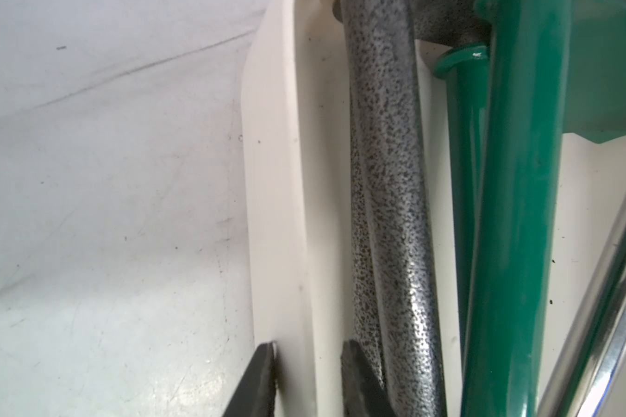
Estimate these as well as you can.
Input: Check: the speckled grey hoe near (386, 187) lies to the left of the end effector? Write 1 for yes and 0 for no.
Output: 0
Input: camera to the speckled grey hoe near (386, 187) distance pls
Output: 10.2 cm or so.
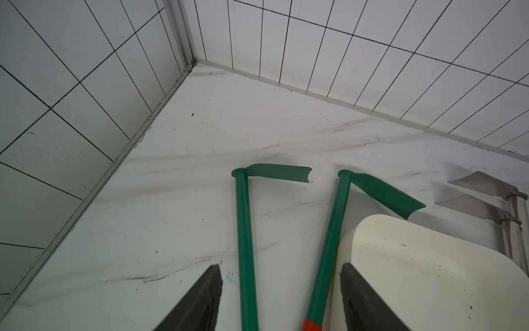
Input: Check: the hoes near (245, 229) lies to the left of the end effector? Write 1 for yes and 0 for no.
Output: 1
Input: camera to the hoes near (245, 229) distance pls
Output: 28.3 cm or so.
